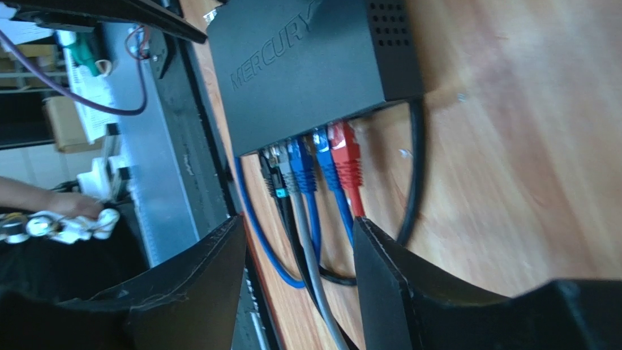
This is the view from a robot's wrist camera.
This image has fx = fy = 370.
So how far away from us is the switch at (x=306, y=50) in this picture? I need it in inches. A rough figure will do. ~7 inches
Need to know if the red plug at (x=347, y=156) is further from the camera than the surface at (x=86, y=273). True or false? False
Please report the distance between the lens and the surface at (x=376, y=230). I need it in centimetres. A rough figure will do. ~13 centimetres
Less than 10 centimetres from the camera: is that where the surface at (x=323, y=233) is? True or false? False
